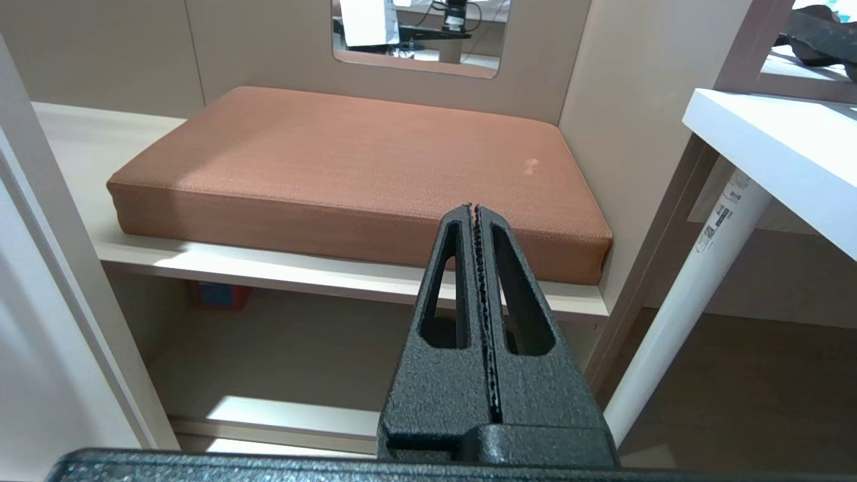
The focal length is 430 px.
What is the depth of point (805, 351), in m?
1.051
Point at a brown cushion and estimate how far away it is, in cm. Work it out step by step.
Position in the image: (310, 173)
Opposite edges: (140, 154), (596, 205)
Size in the image = sqrt((596 - 140)^2 + (205 - 154)^2) = 459 px
Actual size ≈ 64.8 cm
Depth = focal length * actual size / size in the image = 430 * 64.8 / 459 = 60.7 cm
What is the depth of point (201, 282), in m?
0.870
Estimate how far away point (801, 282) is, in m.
1.072
